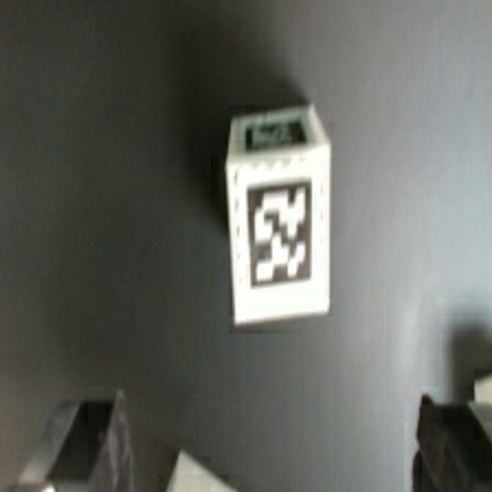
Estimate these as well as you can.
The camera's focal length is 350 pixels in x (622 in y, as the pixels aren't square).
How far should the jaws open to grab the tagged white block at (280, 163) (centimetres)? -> 3.0
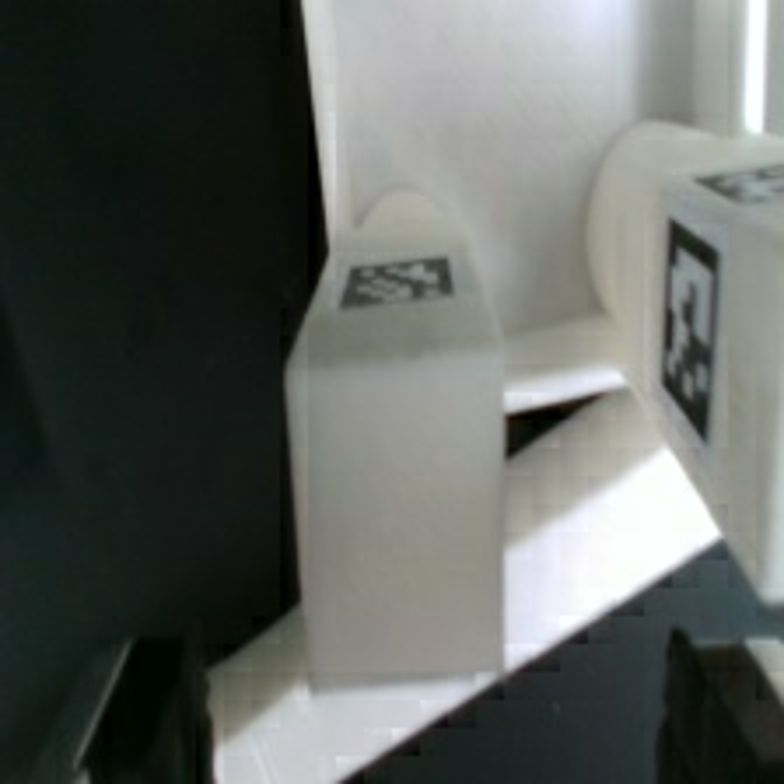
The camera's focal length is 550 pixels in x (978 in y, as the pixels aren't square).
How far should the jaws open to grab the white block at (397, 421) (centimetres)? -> 2.9
